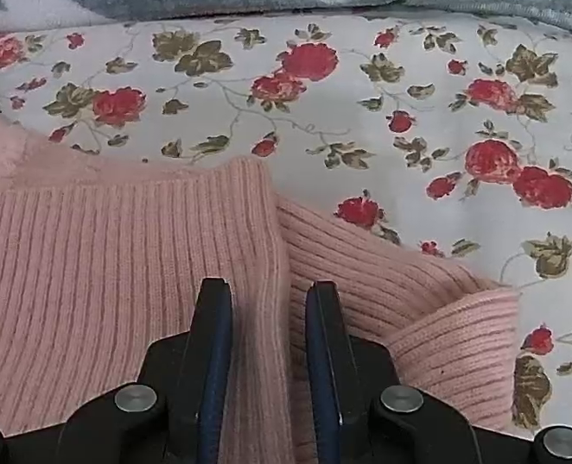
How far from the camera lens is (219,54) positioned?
0.644ft

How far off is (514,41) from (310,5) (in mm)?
88

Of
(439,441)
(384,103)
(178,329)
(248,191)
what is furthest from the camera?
(384,103)

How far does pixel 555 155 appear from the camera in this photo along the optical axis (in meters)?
0.17

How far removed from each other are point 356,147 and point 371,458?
0.375 feet

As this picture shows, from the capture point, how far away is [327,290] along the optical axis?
4.53 inches

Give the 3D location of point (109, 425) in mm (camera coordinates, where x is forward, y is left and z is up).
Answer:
(74, 26, -30)

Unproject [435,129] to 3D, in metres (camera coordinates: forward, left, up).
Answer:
(0.174, -0.051, 0.034)

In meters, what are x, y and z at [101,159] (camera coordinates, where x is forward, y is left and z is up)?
(0.162, 0.059, 0.022)

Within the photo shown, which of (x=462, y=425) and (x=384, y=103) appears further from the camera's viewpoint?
(x=384, y=103)

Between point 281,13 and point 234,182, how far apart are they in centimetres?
10.1

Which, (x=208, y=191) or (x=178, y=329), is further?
(x=208, y=191)

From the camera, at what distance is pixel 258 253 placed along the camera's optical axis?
129 millimetres

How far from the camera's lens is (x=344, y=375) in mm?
88

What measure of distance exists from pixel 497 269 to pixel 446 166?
0.04m

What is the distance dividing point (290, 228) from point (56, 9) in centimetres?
15.5

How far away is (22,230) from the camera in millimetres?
137

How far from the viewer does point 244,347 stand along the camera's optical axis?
0.11 metres

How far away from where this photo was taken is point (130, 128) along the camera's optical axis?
0.18m

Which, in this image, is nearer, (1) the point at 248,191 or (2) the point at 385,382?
(2) the point at 385,382

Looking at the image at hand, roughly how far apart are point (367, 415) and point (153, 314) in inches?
2.44

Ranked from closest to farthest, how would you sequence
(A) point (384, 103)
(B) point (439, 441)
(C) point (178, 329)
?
(B) point (439, 441)
(C) point (178, 329)
(A) point (384, 103)

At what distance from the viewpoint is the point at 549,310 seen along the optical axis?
13.2 cm
